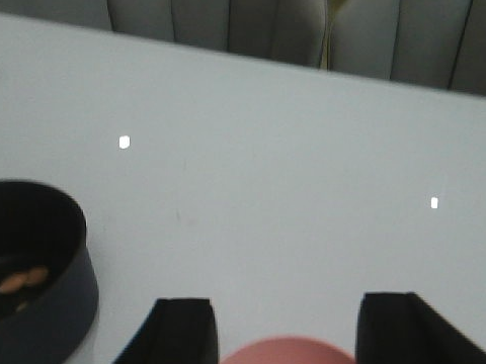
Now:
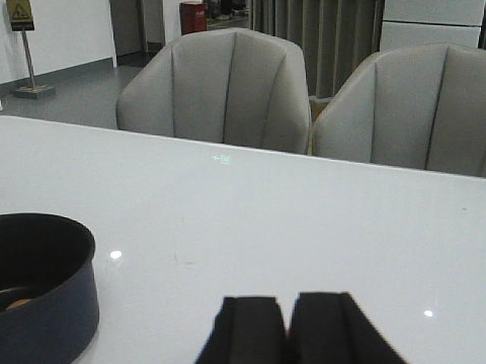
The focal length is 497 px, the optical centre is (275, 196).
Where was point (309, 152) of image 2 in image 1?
[323, 59]
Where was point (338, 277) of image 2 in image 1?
[352, 241]
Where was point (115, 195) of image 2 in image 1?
[110, 128]
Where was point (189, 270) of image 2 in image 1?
[192, 231]
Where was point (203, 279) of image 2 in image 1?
[207, 243]
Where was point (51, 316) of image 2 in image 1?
[41, 324]
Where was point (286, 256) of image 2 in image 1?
[296, 212]
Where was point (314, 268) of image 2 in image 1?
[326, 229]
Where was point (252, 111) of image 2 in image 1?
[260, 5]
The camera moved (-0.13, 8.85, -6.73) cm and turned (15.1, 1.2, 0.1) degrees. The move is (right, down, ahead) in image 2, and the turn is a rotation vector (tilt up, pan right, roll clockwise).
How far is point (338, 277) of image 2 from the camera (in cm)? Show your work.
Match in image 1: (352, 241)
Lens distortion: small
With the camera's turn undone = (352, 241) rotated by (-15.1, -1.2, -0.1) degrees = (346, 379)
Parallax in y = 379 - 277 = 102 px
Pixels from centre = 379 - 196 = 183 px
Depth = (focal length * move down - pixels from centre * move ahead) / parallax = (497 * 8.85 - 183 * (-6.73)) / 102 = (4398.45 - (-1231.59)) / 102 = 5630.04 / 102 = 55.2 cm
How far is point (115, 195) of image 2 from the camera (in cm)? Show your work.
Match in image 1: (110, 128)
Lens distortion: small
With the camera's turn undone = (110, 128) rotated by (-15.1, -1.2, -0.1) degrees = (98, 260)
Parallax in y = 260 - 195 = 65 px
Pixels from centre = 260 - 196 = 64 px
Depth = (focal length * move down - pixels from centre * move ahead) / parallax = (497 * 8.85 - 64 * (-6.73)) / 65 = (4398.45 - (-430.72)) / 65 = 4829.17 / 65 = 74.3 cm
